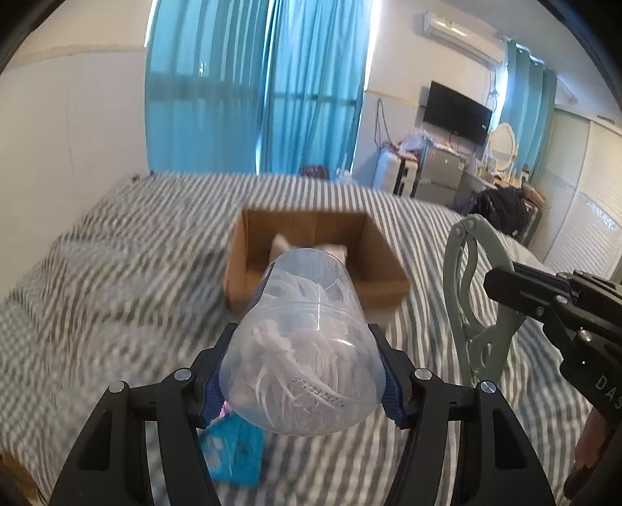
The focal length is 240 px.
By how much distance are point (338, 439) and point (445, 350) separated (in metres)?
0.21

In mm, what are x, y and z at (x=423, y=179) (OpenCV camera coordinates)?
(990, -712, 1676)

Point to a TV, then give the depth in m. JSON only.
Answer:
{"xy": [455, 113], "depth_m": 1.505}

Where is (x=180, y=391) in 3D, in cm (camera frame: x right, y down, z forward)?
(-4.0, 4.1, 6.4)

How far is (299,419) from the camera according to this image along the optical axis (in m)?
0.08

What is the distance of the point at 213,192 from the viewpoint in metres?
0.60

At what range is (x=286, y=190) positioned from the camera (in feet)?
2.01

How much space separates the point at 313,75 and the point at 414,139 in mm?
1079

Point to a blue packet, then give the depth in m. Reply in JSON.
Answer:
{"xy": [233, 455], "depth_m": 0.170}

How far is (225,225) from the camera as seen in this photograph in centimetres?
46.5

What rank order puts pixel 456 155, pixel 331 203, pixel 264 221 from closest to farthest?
1. pixel 264 221
2. pixel 331 203
3. pixel 456 155

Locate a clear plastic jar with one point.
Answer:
(307, 343)

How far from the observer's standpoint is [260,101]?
1.76m

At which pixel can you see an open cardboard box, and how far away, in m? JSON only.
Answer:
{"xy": [373, 253], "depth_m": 0.359}

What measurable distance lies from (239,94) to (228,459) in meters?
1.83

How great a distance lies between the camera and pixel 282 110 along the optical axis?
187.6 cm

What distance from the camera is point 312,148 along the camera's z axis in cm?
213.8

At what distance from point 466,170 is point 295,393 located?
2509 millimetres

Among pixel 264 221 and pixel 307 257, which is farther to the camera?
pixel 264 221

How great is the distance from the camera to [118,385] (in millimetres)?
59

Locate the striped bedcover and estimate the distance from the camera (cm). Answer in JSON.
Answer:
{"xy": [117, 292], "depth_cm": 29.5}

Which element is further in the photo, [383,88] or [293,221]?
[383,88]
